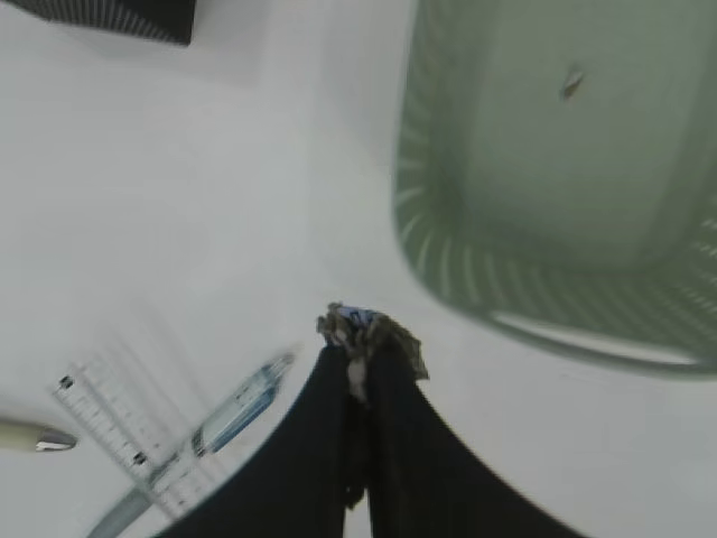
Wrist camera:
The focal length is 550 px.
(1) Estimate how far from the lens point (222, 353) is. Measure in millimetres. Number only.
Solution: 272
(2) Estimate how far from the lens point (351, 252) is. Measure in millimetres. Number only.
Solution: 262
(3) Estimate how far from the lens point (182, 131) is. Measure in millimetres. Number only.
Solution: 260
